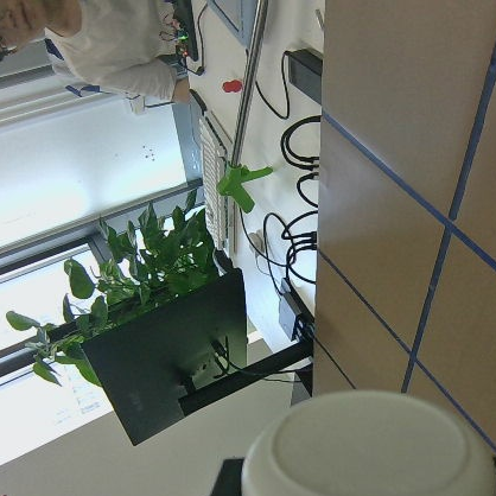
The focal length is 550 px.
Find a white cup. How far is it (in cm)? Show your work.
Position in the image: (363, 479)
Edges: (242, 479), (495, 479)
Apparent size = 495 - 242 = 253 px
Physical size ≈ 5.4 cm
Distance = focal length * physical size / apparent size = 550 * 5.4 / 253 = 11.7 cm
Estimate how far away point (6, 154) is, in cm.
332.6
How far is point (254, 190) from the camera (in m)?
1.212
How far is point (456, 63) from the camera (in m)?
0.463
